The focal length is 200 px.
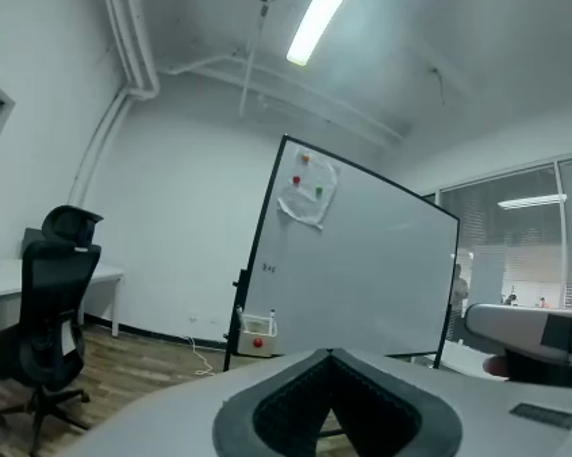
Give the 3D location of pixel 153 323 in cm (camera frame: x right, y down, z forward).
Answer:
(-161.8, 106.9, 215.2)

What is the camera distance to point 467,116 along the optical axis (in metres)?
1.650

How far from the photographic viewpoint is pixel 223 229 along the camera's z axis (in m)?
2.453

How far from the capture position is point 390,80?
206.8 cm

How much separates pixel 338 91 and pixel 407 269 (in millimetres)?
2637

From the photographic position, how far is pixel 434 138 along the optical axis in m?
2.092

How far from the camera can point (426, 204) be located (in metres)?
0.976

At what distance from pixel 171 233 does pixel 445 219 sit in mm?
2630

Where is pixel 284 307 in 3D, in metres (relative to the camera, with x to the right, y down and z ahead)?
(-0.012, 0.303, 0.755)

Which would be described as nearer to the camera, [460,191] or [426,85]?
[460,191]

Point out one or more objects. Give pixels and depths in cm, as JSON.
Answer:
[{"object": "whiteboard", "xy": [354, 271], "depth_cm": 83.3}]

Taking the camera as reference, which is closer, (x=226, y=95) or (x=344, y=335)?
(x=344, y=335)

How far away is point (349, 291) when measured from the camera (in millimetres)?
817

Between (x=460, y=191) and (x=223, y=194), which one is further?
(x=223, y=194)

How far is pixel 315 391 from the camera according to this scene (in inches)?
3.15

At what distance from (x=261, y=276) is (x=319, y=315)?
0.945ft

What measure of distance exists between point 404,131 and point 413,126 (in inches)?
7.92

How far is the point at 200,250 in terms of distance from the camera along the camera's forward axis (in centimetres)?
237.0
